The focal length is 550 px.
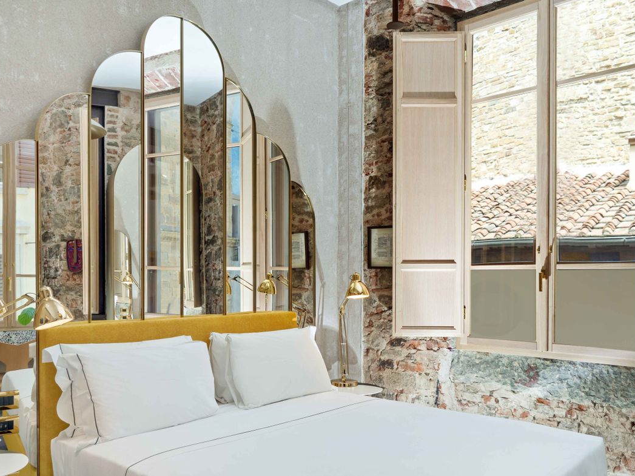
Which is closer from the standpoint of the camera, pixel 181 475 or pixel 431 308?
pixel 181 475

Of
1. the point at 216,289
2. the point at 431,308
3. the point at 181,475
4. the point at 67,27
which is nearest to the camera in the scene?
the point at 181,475

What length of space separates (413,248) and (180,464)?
2.52 m

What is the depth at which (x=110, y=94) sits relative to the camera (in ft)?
9.62

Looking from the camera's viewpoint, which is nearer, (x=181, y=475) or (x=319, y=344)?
(x=181, y=475)

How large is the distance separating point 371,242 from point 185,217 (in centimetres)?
162

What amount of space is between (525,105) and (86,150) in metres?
2.91

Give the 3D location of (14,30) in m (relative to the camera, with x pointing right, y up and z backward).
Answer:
(-1.46, 1.01, -2.62)

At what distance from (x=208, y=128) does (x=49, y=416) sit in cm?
186

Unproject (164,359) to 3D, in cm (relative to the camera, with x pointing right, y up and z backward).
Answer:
(-74, -59, -263)

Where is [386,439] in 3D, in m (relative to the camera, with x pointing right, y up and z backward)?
(0.29, -0.85, -2.35)

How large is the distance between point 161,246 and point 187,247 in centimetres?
18

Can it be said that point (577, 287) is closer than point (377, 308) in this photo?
Yes

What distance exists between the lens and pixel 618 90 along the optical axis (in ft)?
11.7

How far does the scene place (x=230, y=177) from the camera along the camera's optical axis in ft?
11.7

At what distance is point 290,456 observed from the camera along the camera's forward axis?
6.93 feet

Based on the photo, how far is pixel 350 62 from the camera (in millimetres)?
4490

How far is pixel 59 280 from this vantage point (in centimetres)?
267

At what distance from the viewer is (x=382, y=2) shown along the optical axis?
4.32m

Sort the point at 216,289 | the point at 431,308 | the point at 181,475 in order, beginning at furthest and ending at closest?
1. the point at 431,308
2. the point at 216,289
3. the point at 181,475

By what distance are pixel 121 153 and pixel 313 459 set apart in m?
1.89

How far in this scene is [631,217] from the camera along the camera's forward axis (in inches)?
136

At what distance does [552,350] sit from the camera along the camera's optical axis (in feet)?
12.2
